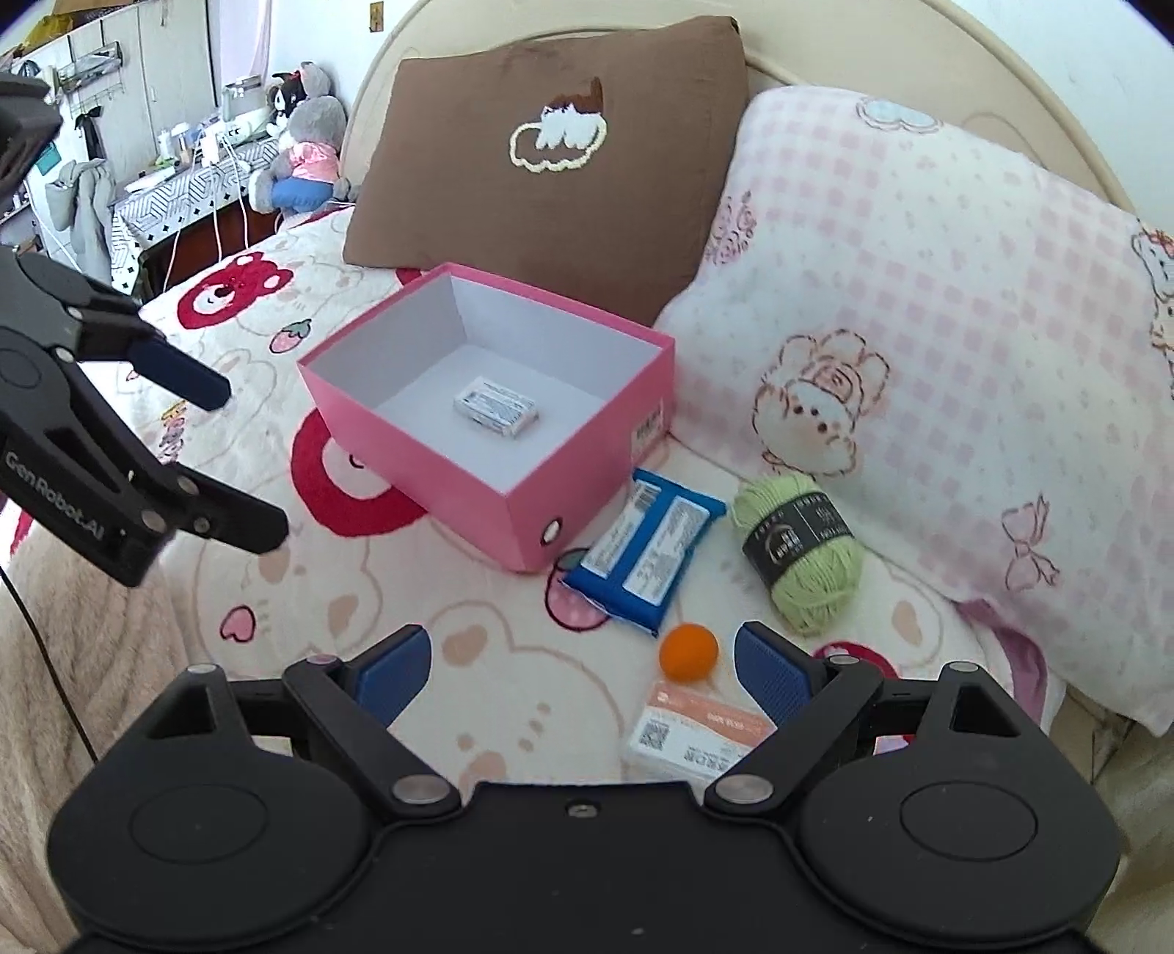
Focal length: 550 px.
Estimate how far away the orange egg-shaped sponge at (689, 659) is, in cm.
35.4
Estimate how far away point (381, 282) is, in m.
0.715
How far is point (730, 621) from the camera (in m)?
0.374
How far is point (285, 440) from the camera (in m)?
0.518
